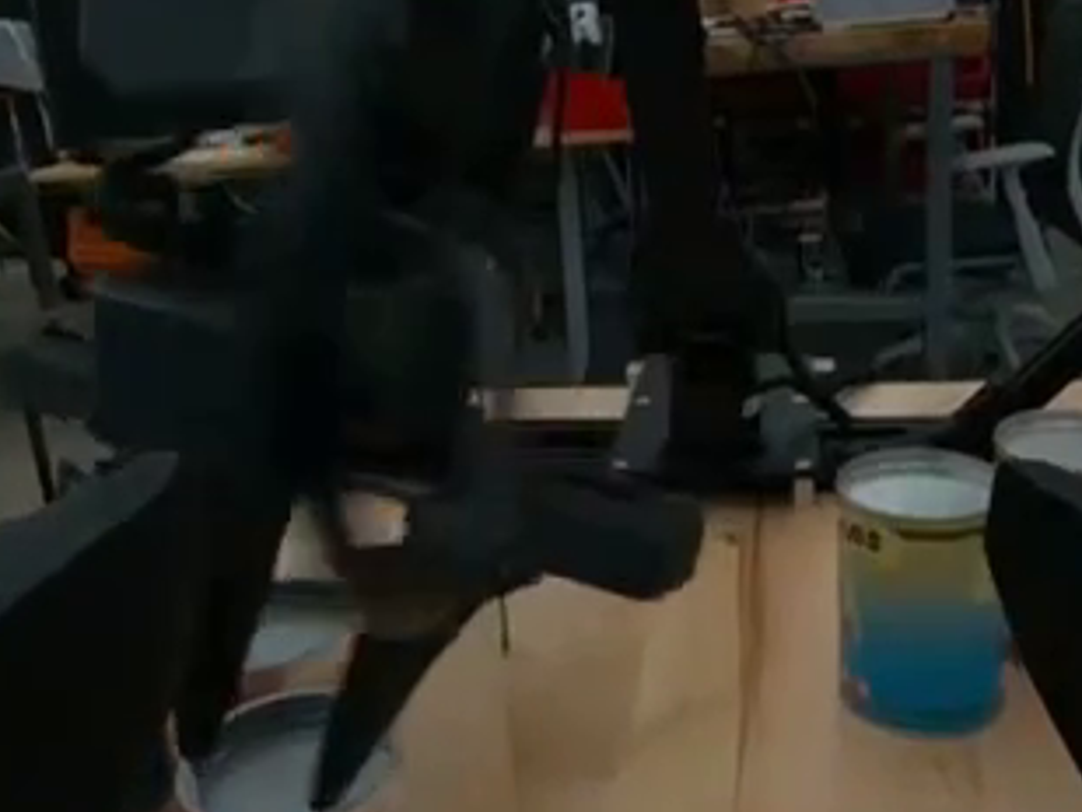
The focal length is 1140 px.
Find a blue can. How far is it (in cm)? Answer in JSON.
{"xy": [922, 621], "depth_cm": 44.5}
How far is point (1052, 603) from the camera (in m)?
0.098
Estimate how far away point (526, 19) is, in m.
0.265
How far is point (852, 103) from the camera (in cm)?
281.2
